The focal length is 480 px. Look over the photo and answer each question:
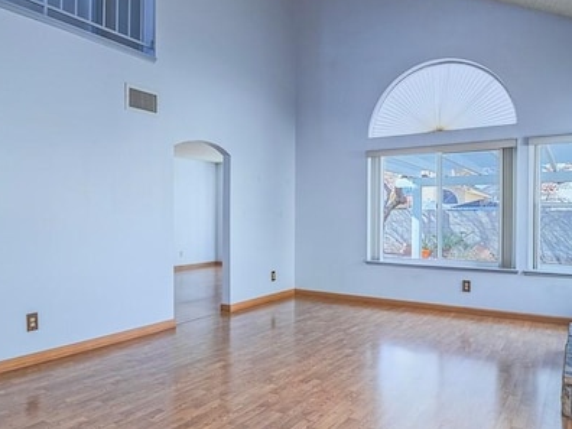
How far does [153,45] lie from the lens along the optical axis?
4568mm

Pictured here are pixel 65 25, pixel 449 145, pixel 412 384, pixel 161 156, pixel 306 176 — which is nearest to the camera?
pixel 412 384

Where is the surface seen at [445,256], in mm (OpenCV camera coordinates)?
(1921, 507, 5755)

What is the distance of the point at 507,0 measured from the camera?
504 centimetres

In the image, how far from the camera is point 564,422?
264 cm

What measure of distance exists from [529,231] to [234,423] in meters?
3.97

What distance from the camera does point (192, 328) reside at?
4.75 metres

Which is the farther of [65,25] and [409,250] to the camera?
[409,250]

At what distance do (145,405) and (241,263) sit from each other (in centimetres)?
299

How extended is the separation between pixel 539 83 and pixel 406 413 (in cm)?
395

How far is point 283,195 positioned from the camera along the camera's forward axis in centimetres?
650

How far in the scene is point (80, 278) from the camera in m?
3.94

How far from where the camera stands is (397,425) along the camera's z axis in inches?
102

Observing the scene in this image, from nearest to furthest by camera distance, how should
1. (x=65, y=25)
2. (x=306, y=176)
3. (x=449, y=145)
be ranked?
(x=65, y=25) < (x=449, y=145) < (x=306, y=176)

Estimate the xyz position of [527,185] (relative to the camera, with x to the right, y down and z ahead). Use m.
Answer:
(2.59, -0.31, 5.13)

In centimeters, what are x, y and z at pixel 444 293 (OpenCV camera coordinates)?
(185, 93, 559)

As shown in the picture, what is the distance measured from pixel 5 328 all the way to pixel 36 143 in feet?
4.56

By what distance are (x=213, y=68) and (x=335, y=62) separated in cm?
189

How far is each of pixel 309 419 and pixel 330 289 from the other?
382cm

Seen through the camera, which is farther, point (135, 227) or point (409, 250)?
point (409, 250)

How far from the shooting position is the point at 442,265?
224 inches

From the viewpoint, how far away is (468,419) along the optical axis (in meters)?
2.67
